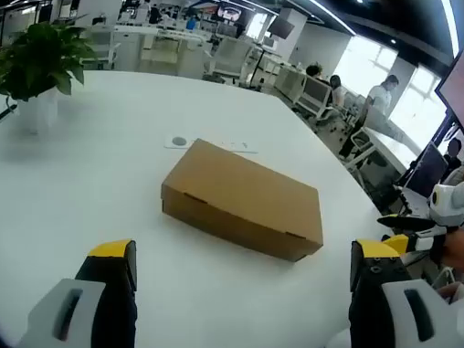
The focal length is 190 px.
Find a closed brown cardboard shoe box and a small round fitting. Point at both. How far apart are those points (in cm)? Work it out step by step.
Closed brown cardboard shoe box: pixel (243, 200), depth ~ 32.2 cm
Small round fitting: pixel (179, 142), depth ~ 52.8 cm
Gap across the image ~ 21.3 cm
Depth gap = 52.8 - 32.2 = 20.6 cm
Total distance = sqrt(gap across the image**2 + depth gap**2) = sqrt(21.3**2 + 20.6**2) = 29.6 cm
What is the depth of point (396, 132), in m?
3.679
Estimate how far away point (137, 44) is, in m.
2.329
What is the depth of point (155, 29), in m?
2.646
